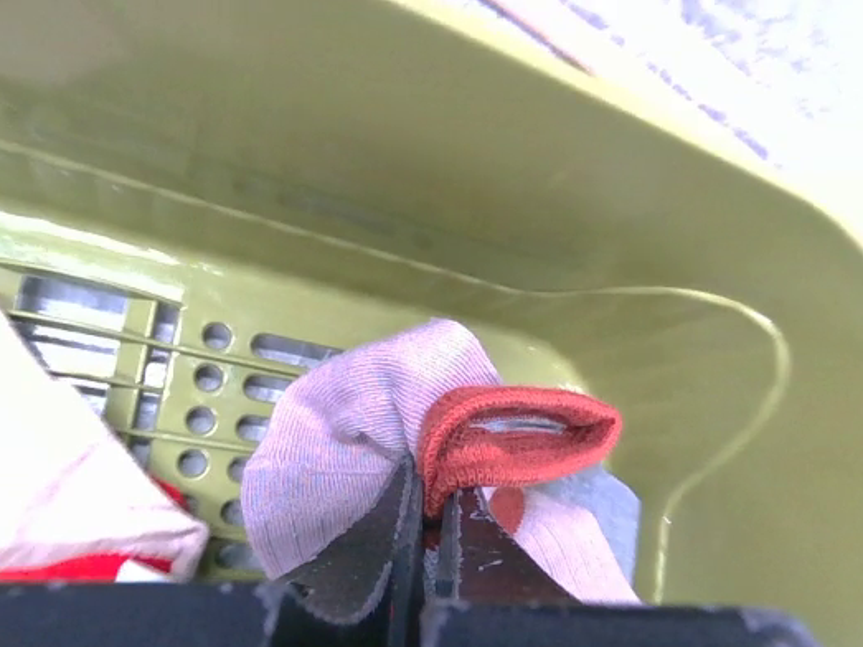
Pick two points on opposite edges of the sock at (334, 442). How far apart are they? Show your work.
Real size ≈ 7.3 cm
Edge pixels: (246, 529), (456, 323)
Size in pixels = √((456 - 246)² + (529 - 323)²) = 294 px
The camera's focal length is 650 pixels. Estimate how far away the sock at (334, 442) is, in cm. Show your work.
Distance = focal length × real size / size in pixels = 650 × 7.3 / 294 = 16.1 cm
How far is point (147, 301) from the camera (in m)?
0.23
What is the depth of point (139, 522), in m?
0.20
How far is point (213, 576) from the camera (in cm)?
23.1
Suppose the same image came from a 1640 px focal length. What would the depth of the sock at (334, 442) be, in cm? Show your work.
Distance = focal length × real size / size in pixels = 1640 × 7.3 / 294 = 40.7 cm
